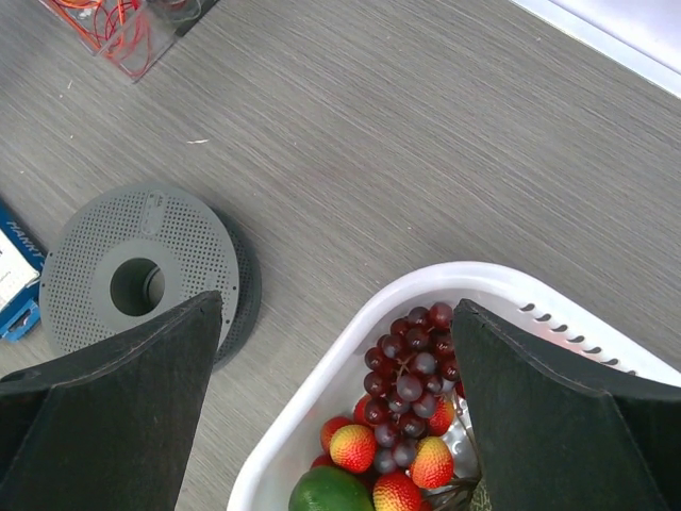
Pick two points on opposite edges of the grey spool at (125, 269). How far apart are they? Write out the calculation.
Physical span ≈ 20.5 cm
Edges: (45, 262), (260, 282)
Span in pixels = √((260 − 45)² + (282 − 262)²) = 216 px
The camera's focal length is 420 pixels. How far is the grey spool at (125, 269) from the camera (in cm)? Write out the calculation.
Depth = focal length × physical span / span in pixels = 420 × 20.5 / 216 = 39.9 cm
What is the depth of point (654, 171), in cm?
40.9
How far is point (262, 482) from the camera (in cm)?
27.9
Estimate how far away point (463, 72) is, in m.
0.445
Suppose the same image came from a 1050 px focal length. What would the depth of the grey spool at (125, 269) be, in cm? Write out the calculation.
Depth = focal length × physical span / span in pixels = 1050 × 20.5 / 216 = 99.7 cm
